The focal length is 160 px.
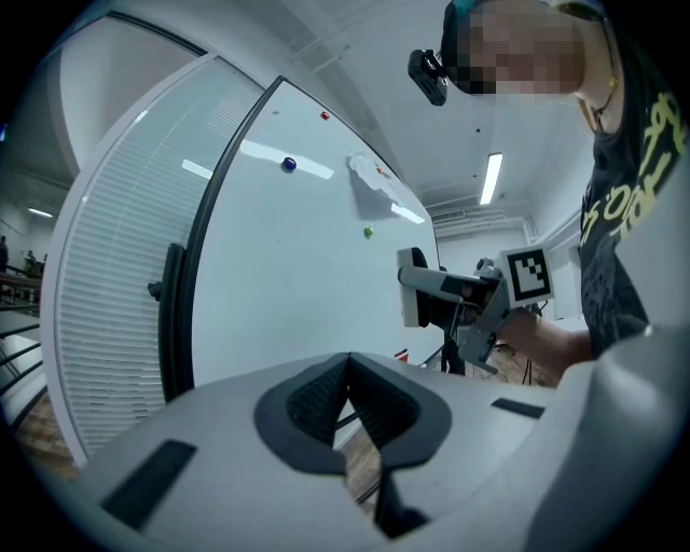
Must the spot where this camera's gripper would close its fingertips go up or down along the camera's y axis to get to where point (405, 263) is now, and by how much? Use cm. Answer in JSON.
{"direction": "up", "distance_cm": 6.9}

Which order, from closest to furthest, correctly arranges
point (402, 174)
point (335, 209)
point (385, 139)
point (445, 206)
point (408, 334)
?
1. point (335, 209)
2. point (408, 334)
3. point (385, 139)
4. point (402, 174)
5. point (445, 206)

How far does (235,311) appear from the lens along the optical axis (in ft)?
0.626

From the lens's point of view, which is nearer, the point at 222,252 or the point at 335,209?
the point at 222,252

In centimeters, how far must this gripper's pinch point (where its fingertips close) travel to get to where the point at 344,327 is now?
22.2

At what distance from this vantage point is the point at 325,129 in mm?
385

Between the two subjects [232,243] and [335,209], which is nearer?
[232,243]

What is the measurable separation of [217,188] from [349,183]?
1.096ft

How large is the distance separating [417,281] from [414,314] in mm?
45

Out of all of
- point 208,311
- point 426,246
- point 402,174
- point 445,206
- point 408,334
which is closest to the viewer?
point 208,311

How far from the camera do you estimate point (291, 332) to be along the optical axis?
0.797 ft

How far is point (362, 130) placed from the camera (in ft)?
6.564

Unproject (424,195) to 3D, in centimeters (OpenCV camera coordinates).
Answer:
(182.9, -183.2, 331.6)

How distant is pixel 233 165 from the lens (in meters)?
0.206

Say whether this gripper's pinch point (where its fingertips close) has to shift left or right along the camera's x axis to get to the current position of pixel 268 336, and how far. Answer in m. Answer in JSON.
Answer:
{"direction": "left", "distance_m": 0.118}

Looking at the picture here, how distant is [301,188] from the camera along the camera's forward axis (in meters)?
0.300

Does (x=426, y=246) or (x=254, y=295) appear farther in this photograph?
(x=426, y=246)

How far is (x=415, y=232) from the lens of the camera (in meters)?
0.750

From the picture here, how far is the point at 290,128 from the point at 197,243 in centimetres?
33.9

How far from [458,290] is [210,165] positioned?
1.263 ft

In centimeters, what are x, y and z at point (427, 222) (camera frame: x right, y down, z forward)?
(54.0, -34.3, 96.9)

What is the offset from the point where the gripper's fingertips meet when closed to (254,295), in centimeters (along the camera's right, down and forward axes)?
(-13.5, -2.4, 10.3)

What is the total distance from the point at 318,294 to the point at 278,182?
221mm

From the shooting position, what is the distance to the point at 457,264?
138.38 inches

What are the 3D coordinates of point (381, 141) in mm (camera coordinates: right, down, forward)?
(585, -2145, 2153)

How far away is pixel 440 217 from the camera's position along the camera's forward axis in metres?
3.526

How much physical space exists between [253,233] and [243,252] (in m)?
0.036
